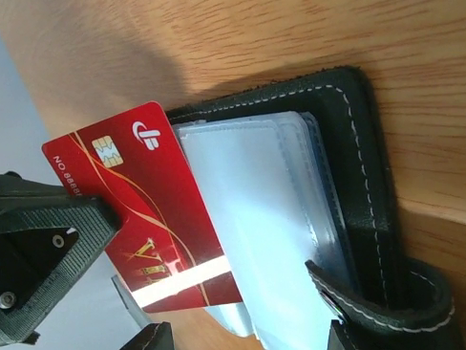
(1) Horizontally in the photo, is the path from the red credit card at (151, 212) to the pockets at (261, 222) to the right or to the left?
1. right
2. left
Solution: 1.
(2) So if the arm pushes the gripper 49 millimeters forward, do the fingertips end up past the pockets at (261, 222) or not?
1. Yes
2. No
Solution: 1.
(3) Quick one: down or up in the image to get the gripper lined up with the pockets at (261, 222)?
1. up
2. down
Solution: 1.
